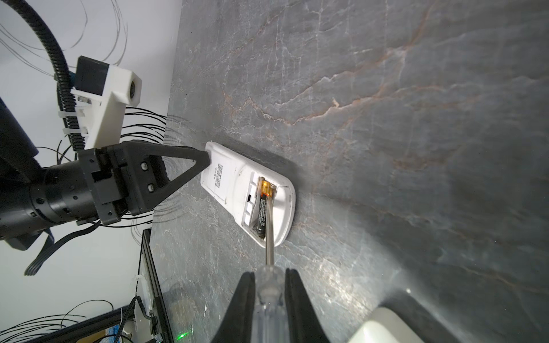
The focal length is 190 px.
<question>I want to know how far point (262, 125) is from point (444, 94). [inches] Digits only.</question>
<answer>5.1</answer>
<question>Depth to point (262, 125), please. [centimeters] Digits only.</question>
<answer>18.5</answer>
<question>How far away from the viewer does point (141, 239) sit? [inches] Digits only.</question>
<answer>22.9</answer>
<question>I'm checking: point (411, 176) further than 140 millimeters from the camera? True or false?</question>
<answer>false</answer>
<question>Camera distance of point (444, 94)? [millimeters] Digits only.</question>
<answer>88</answer>
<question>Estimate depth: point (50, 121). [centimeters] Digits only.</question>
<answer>38.5</answer>
